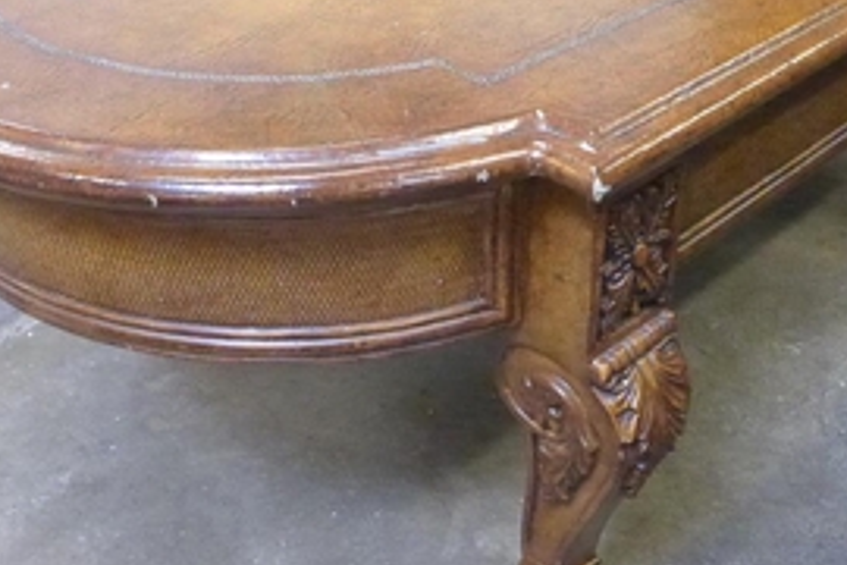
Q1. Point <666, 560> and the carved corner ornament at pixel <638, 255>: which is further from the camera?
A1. Point <666, 560>.

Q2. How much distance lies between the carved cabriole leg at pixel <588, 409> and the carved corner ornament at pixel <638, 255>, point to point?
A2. 12.3 centimeters.

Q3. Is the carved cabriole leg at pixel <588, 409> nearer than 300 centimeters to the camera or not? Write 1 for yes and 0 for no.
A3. 1

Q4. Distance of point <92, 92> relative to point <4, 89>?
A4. 6.0 centimeters.

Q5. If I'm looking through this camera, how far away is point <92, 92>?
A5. 110.7 centimeters.

